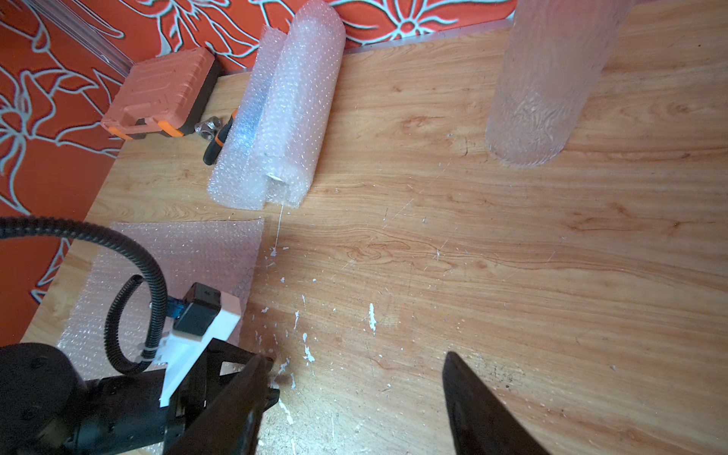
Along the direction of approach, how far does the bubble wrap sheet located at [206, 251] lie ahead of the tips?
Answer: 11.8 in
What's the horizontal offset of the bubble wrap sheet located at [206, 251] from the tool tip in this view?
Answer: 10.1 in left
